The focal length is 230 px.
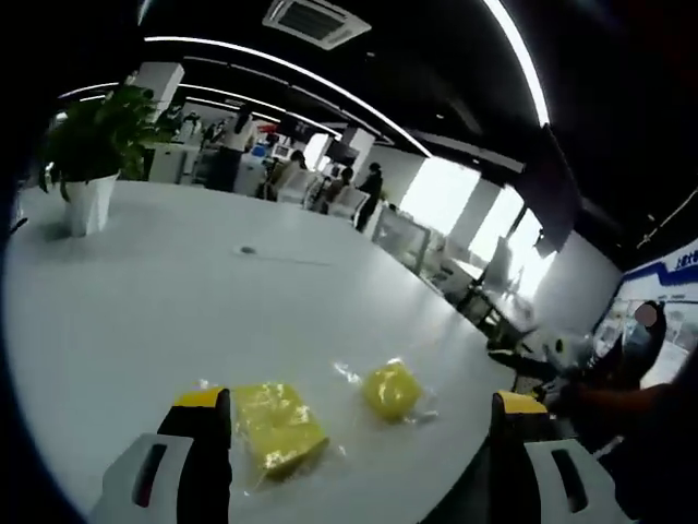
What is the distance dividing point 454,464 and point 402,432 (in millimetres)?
98

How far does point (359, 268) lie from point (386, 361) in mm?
326

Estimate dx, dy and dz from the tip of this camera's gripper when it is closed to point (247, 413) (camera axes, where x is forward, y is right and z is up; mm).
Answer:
(38, -98, -66)

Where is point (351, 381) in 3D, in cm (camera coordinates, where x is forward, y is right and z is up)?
(29.8, -1.2, -13.8)

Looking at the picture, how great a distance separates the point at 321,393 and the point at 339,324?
0.149 m

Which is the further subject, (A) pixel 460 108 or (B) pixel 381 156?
(B) pixel 381 156

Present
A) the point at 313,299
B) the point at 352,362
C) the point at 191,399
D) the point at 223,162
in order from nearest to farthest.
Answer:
1. the point at 191,399
2. the point at 352,362
3. the point at 313,299
4. the point at 223,162

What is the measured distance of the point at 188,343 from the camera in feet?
0.691

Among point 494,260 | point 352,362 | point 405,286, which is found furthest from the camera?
point 494,260

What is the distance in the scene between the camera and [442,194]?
340.9 cm

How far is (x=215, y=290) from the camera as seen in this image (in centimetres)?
30.4

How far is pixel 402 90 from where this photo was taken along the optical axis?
230.7cm

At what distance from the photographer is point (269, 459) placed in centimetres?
13.8

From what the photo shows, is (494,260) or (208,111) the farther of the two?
(208,111)

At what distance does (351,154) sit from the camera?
9.780 ft

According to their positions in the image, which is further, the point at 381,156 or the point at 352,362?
the point at 381,156

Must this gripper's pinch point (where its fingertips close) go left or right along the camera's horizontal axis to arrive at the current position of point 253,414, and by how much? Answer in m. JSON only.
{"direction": "left", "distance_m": 0.092}

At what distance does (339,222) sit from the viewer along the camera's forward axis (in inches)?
37.82

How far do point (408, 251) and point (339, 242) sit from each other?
2.602 ft

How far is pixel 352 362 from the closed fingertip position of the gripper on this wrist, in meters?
0.217

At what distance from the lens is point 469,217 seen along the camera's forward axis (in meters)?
3.079

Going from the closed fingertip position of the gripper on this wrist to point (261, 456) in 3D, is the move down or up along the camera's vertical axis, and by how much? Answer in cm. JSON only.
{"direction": "down", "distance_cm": 9.4}

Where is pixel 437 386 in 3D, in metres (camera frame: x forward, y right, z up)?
(0.365, 0.138, -0.188)

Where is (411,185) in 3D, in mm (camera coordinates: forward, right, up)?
(3827, 921, 1728)

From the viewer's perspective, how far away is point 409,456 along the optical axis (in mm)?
223

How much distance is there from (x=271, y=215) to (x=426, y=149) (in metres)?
3.918

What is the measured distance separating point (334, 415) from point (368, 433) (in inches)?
1.88
